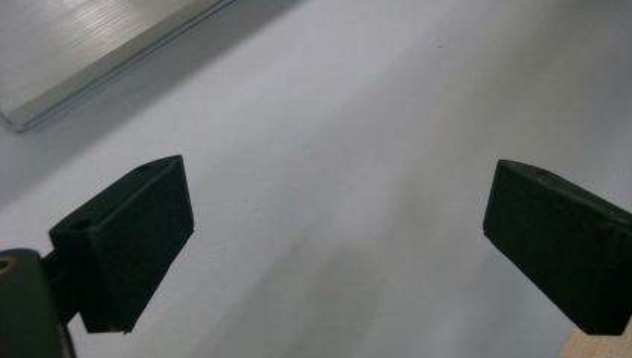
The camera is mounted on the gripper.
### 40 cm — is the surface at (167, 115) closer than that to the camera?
yes

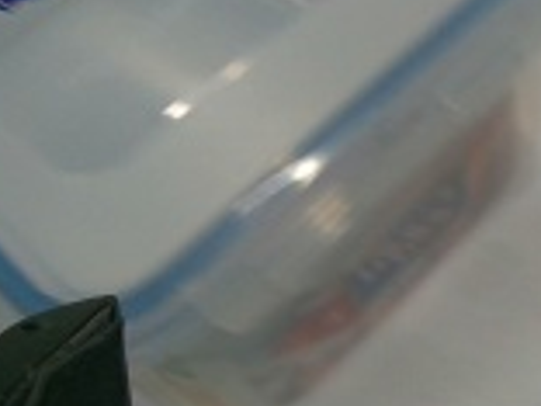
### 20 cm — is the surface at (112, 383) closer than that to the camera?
yes

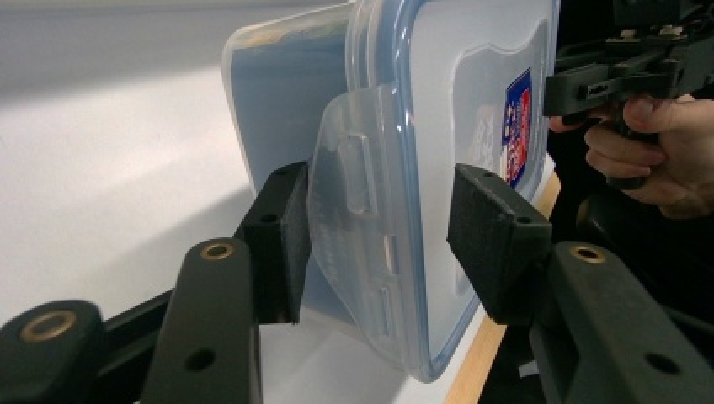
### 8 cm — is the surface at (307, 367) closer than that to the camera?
no

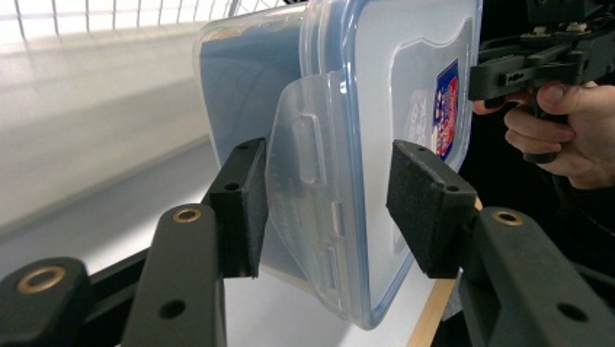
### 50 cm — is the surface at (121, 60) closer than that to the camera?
yes

